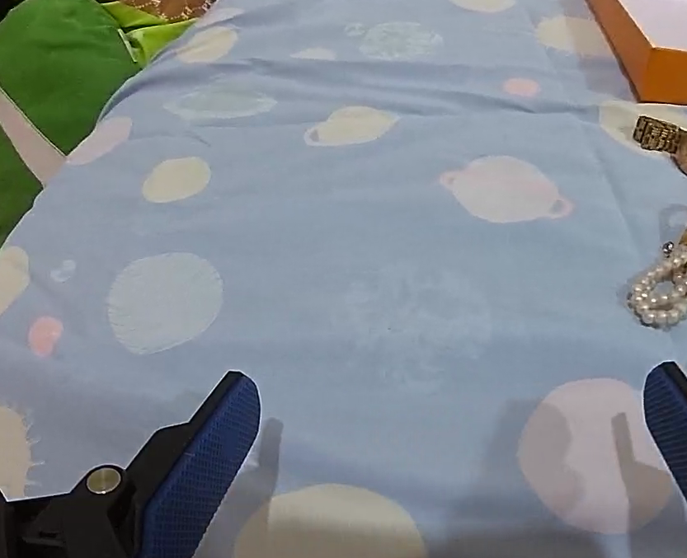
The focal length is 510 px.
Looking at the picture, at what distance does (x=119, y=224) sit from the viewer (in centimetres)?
21.5

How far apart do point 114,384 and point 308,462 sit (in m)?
0.08

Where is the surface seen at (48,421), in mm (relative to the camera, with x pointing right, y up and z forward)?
(-108, -53, 156)

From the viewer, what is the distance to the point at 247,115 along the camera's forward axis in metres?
0.26

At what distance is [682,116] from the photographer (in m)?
0.21

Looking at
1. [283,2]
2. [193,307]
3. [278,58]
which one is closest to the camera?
[193,307]

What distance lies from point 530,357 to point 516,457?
0.03 metres

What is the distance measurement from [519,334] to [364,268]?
58mm

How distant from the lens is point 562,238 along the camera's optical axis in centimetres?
17.3

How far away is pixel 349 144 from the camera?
22.5 centimetres

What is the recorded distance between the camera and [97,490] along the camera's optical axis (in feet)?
0.25

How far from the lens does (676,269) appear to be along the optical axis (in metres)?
0.15

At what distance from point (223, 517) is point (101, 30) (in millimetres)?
520

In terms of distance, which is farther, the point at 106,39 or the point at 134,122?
the point at 106,39

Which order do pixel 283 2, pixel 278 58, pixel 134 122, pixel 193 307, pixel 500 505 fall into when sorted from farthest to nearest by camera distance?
pixel 283 2 > pixel 278 58 > pixel 134 122 > pixel 193 307 > pixel 500 505

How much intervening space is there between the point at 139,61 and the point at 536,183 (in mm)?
490

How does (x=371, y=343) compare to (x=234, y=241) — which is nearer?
(x=371, y=343)

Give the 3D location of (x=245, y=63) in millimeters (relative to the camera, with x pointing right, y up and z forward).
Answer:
(-66, 131, 294)

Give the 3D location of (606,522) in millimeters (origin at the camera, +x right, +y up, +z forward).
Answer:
(65, -67, 110)

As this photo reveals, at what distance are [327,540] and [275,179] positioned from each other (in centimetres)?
14.9

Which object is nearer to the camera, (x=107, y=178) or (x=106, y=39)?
(x=107, y=178)

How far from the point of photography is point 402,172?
208 millimetres

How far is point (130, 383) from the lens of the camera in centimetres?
16.2
